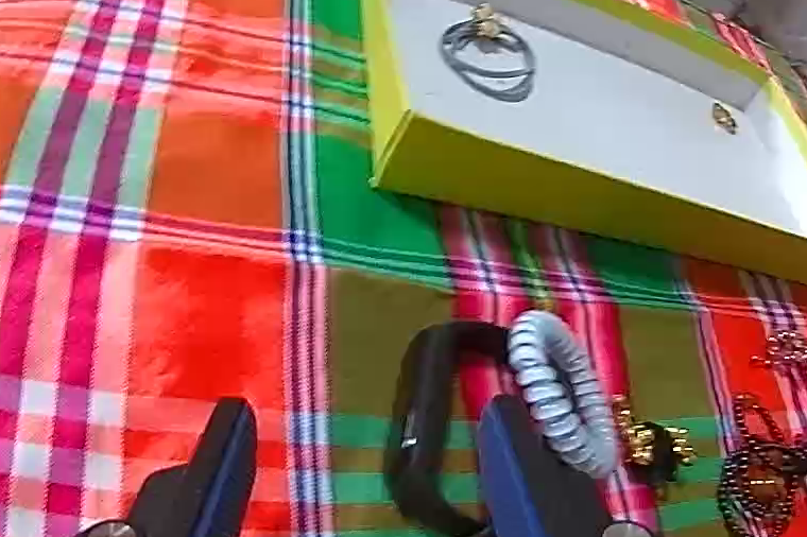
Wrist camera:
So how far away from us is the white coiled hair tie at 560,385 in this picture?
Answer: approx. 15.8 cm
